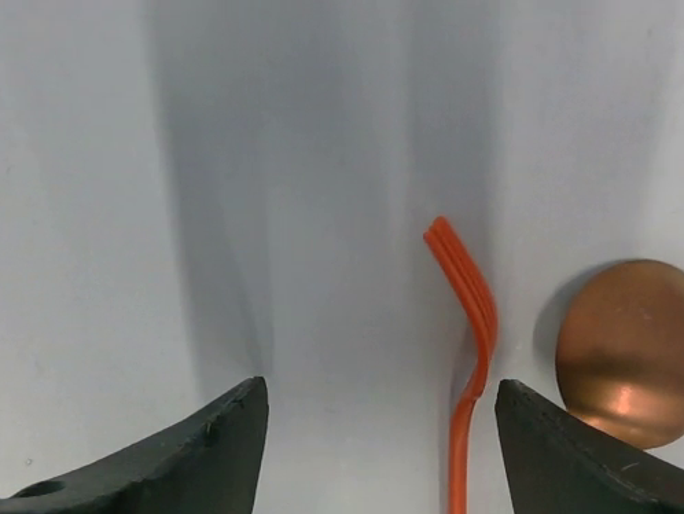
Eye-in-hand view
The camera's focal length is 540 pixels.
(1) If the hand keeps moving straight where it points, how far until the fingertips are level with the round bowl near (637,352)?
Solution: 0.6 cm from the fingertips.
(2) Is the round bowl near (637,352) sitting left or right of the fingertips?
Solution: Hmm, right.
